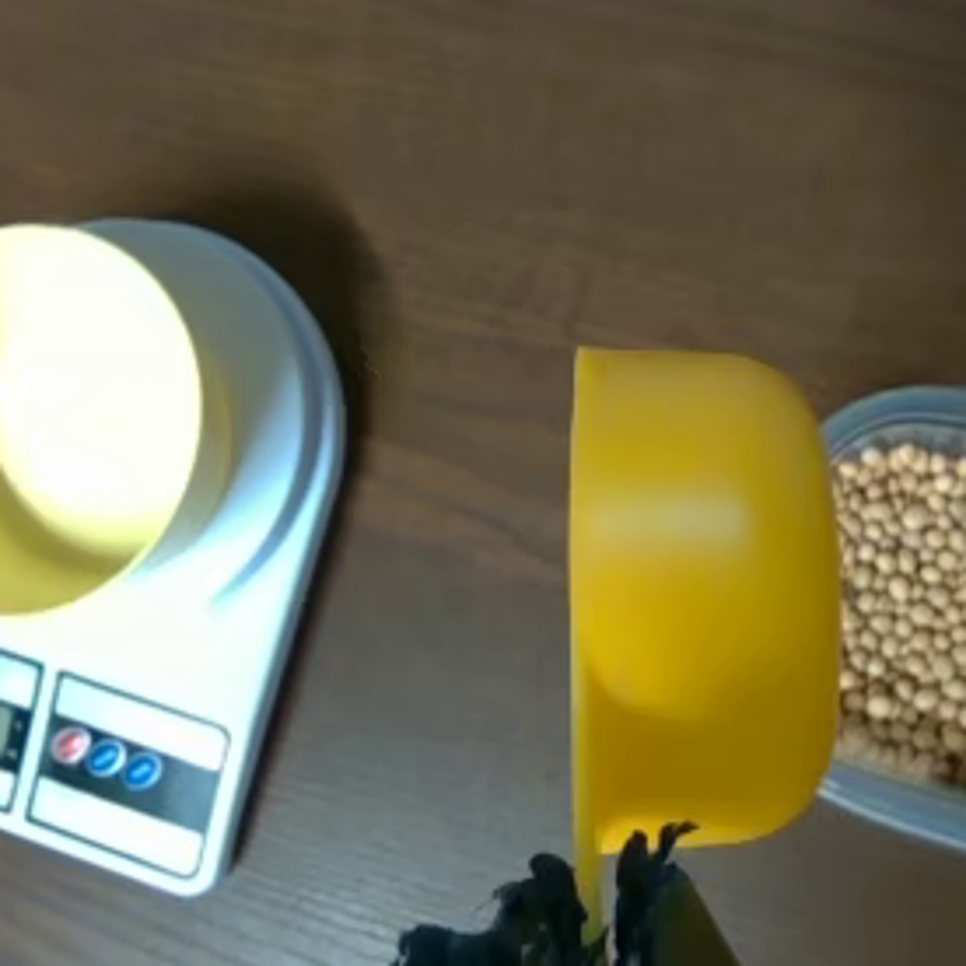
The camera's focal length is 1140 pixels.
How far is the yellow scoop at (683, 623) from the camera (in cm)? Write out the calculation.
Actual span: about 2.4 cm
Opposite edges: (572, 623), (838, 623)
Span in the image = 838 - 572 = 266 px
Depth = focal length * actual span / span in the image = 1140 * 2.4 / 266 = 10.3 cm
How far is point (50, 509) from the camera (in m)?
0.381
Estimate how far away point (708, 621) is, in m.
0.097
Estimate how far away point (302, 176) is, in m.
0.419
